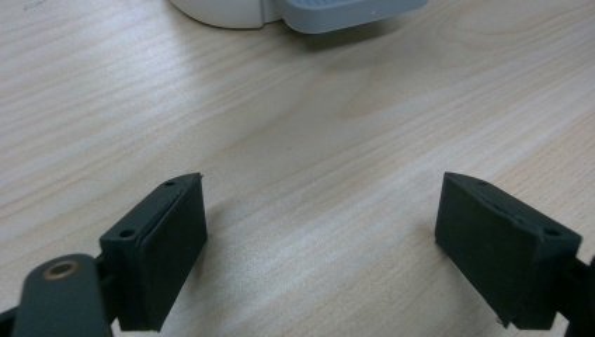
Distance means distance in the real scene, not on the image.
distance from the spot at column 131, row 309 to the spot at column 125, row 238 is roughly 1.6 cm
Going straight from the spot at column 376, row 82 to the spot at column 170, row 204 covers 11.4 cm.
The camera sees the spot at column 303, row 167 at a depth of 12.4 cm.
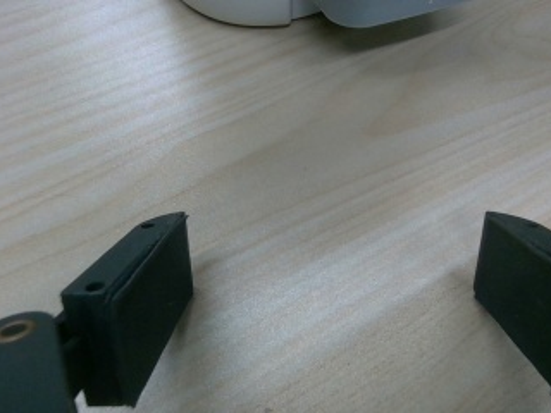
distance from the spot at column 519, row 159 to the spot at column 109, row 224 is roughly 14.4 cm
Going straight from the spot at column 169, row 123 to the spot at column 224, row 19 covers 5.7 cm.
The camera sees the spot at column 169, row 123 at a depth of 14.4 cm.
